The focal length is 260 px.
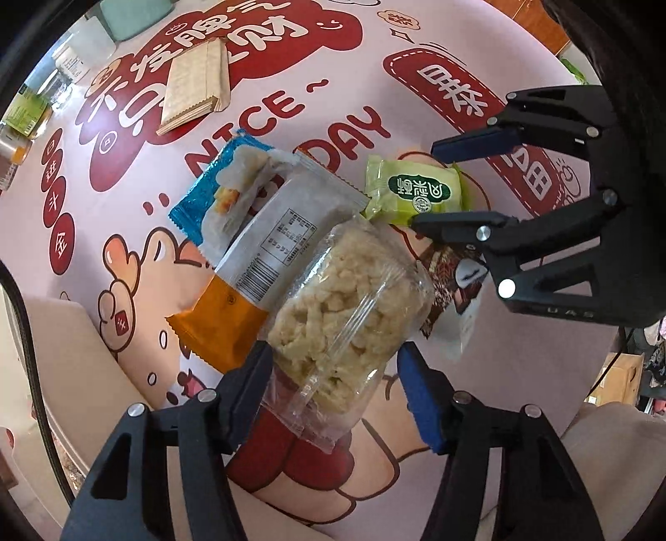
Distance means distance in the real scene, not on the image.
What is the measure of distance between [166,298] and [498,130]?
21.9 centimetres

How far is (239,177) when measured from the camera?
0.119m

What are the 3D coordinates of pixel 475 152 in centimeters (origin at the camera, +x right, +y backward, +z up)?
(8.5, -11.9, 7.7)

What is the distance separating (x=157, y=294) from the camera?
0.451 ft

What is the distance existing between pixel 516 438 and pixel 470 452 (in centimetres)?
2.3

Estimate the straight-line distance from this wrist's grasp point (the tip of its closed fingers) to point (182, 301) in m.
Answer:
0.095

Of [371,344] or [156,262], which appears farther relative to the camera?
[156,262]

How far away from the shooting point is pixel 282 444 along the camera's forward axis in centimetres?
13.4

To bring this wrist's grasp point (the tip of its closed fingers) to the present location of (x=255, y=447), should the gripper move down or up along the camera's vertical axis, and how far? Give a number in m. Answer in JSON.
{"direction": "down", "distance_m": 0.070}

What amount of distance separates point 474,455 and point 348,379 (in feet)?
0.226

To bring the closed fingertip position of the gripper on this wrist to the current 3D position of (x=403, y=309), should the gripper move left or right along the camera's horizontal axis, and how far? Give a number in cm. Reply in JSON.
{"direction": "right", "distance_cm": 3.3}

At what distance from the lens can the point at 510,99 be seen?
0.304 feet

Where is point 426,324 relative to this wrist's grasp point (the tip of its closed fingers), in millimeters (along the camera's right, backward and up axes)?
(52, -2, 12)

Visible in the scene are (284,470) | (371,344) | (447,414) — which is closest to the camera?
(447,414)

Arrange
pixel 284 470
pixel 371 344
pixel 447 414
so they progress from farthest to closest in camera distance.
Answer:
1. pixel 284 470
2. pixel 371 344
3. pixel 447 414

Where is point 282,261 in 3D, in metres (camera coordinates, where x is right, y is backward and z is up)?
(-0.023, -0.122, 0.010)

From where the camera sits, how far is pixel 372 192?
133 millimetres

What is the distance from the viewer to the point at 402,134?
153 millimetres

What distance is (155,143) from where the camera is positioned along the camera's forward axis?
0.474ft

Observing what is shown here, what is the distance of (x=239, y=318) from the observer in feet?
0.389

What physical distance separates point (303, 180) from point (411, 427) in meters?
0.160

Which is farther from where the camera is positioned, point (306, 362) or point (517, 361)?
point (517, 361)

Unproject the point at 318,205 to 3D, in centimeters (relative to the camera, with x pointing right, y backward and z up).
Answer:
(-0.7, -12.5, 3.9)

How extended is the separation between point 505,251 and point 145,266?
20.0cm

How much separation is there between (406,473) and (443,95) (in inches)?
11.67

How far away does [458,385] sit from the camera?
142 millimetres

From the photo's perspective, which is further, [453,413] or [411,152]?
[411,152]
